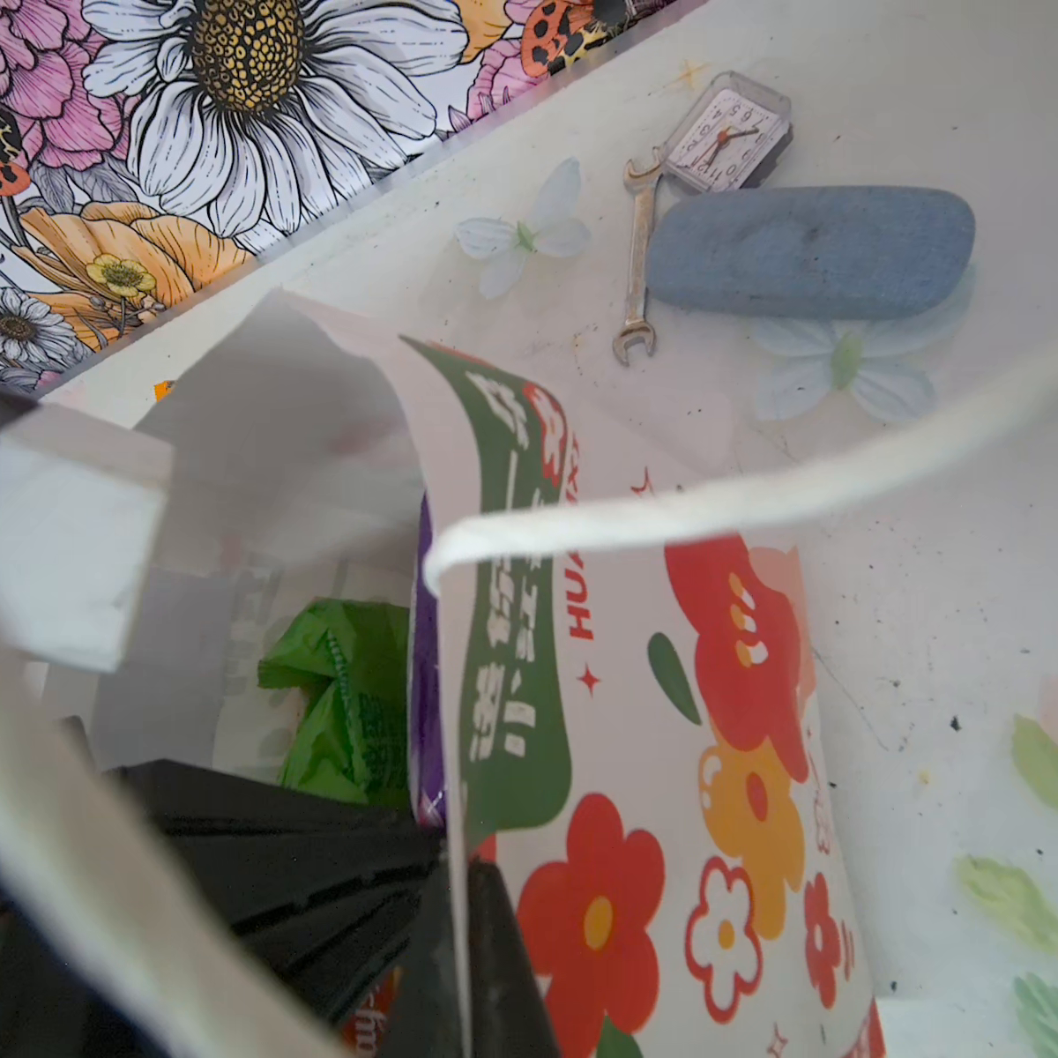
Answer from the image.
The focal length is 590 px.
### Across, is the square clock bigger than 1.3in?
Yes

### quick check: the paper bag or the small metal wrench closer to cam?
paper bag

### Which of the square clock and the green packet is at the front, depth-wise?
green packet

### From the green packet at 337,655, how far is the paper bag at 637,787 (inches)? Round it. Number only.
5

